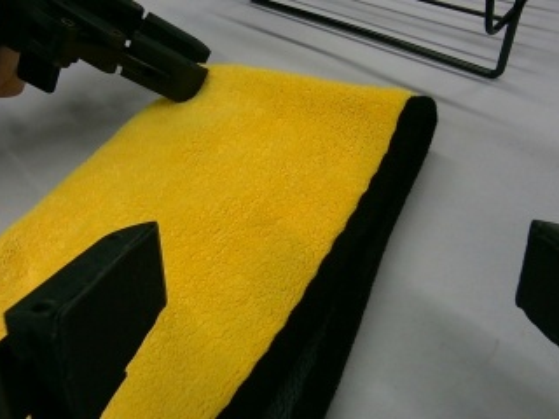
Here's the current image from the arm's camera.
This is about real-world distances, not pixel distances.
Tell me the distance between point (236, 287) and point (70, 229). No need to be exact.
Answer:
around 90 millimeters
Tell me the distance between point (34, 135) and point (222, 131). No need to be exact.
Answer:
around 151 millimeters
Tell me the distance between point (200, 187) and point (304, 27). No need to be exact.
Answer:
around 151 millimeters
